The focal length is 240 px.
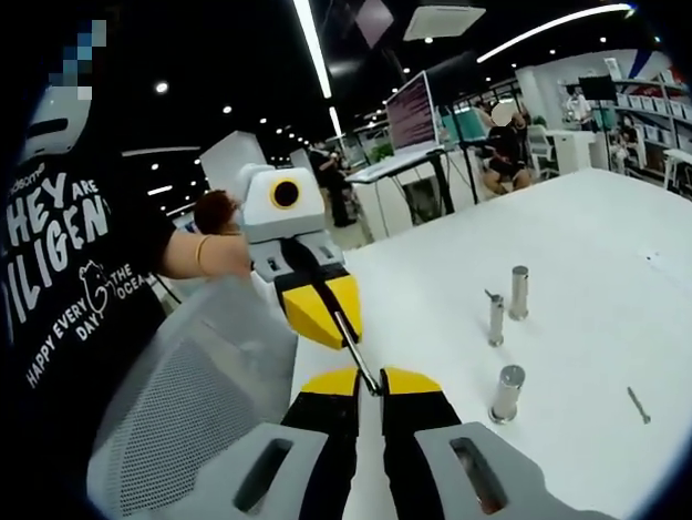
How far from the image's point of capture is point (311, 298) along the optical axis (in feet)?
0.452

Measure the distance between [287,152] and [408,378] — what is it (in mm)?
5652

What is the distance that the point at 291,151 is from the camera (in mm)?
4951

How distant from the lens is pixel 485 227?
43.8cm

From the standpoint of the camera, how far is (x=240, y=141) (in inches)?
144.78

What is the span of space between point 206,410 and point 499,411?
0.951 feet

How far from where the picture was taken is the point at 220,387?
227 millimetres

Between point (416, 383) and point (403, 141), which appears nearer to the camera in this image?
point (416, 383)

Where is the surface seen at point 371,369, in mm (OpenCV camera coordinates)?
(28, 126, 249)

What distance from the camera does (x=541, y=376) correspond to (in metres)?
0.140

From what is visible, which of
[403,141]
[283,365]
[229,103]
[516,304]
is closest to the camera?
[516,304]

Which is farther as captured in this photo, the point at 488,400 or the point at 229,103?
the point at 229,103

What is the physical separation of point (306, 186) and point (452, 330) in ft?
0.743

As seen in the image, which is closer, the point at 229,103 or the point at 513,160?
the point at 513,160

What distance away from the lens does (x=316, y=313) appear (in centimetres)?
12.9

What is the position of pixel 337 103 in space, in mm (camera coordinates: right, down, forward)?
(-243, -3476, 4391)

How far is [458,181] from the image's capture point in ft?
6.039

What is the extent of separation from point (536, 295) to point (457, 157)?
1.943 m

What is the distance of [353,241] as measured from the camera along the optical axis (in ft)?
9.897

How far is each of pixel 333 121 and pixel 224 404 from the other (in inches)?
218.32

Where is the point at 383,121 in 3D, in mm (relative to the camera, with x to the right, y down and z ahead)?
(805, -3116, 4568)

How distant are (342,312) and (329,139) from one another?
5435mm

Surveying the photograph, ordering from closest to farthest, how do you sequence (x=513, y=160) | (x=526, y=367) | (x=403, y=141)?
(x=526, y=367)
(x=403, y=141)
(x=513, y=160)
